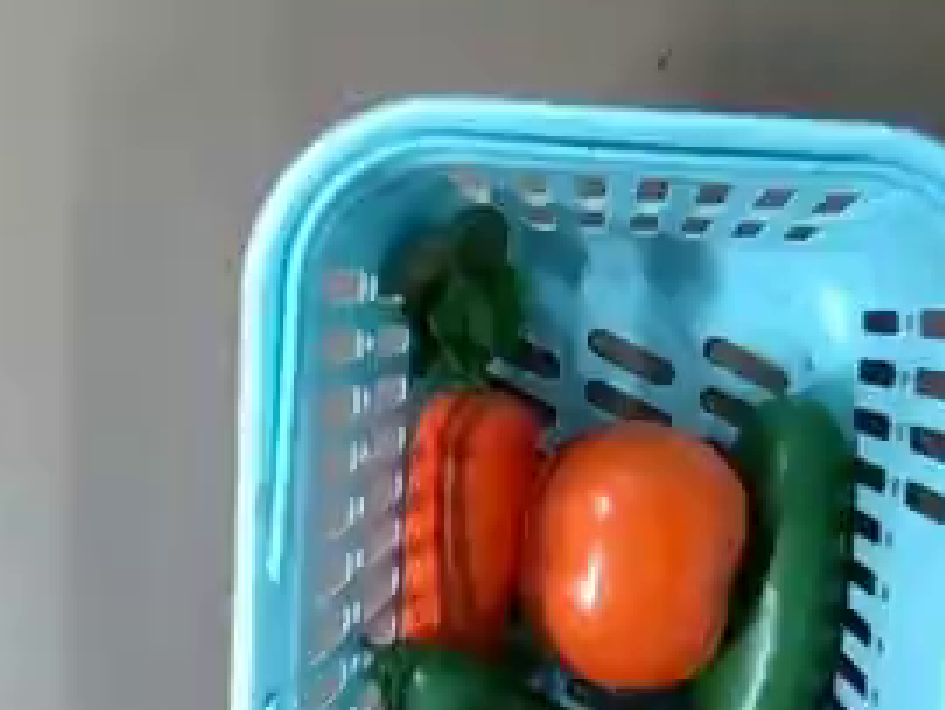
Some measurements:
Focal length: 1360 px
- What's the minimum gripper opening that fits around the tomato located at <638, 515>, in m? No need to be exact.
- I'd say 0.07 meters.
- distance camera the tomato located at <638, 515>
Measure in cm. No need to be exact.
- About 42 centimeters.
